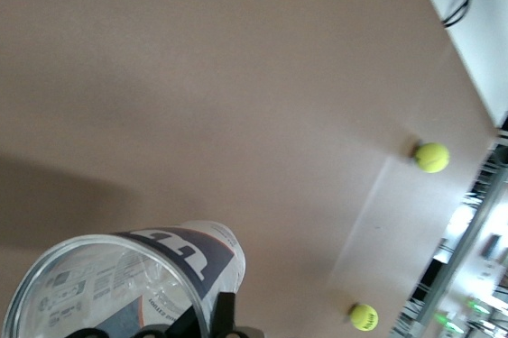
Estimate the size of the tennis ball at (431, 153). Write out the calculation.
True size ≈ 6.7 cm
Edges: (431, 143), (431, 172)
Apparent size = 172 − 143 = 29 px
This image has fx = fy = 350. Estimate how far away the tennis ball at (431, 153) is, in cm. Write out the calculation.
Distance from the camera = focal length × true size / apparent size = 350 × 6.7 / 29 = 80.9 cm
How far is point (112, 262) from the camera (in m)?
0.21
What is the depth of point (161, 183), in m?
0.37
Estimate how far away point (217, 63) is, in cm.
35.8
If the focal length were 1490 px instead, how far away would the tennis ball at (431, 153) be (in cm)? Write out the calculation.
Distance from the camera = focal length × true size / apparent size = 1490 × 6.7 / 29 = 344.2 cm
